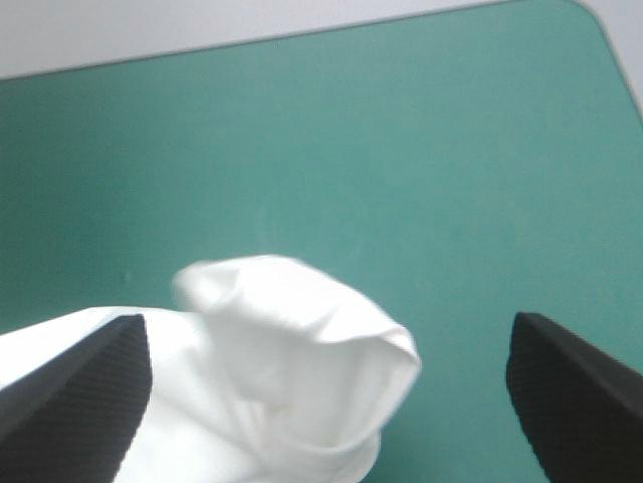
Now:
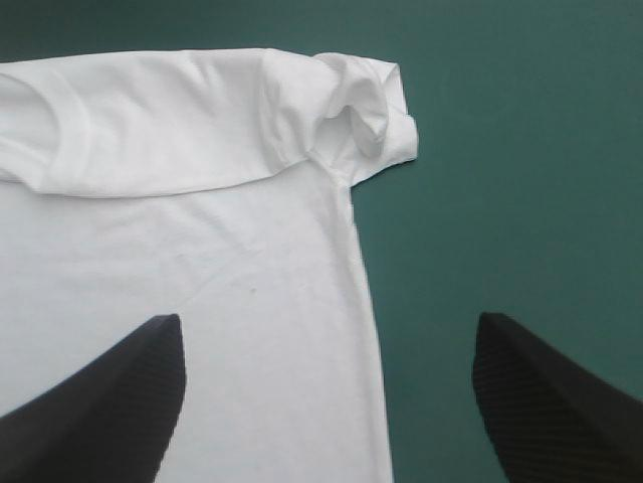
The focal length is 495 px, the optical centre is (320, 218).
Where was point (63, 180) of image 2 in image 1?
out of view
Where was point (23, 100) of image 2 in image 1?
out of view
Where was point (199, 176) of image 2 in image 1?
out of view
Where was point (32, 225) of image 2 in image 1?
out of view
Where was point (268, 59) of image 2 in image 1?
out of view
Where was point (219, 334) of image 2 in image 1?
out of view
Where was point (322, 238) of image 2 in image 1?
out of view
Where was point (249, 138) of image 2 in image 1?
out of view
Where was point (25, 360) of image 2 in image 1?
out of view
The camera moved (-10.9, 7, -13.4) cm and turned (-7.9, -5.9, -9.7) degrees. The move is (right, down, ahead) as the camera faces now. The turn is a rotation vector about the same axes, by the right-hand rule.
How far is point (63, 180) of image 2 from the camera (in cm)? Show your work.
In image 1: out of view, so can't triangulate
Depth by eye: about 39.1 cm
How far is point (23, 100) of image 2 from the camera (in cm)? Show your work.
In image 1: out of view, so can't triangulate
Depth by eye: about 40.1 cm
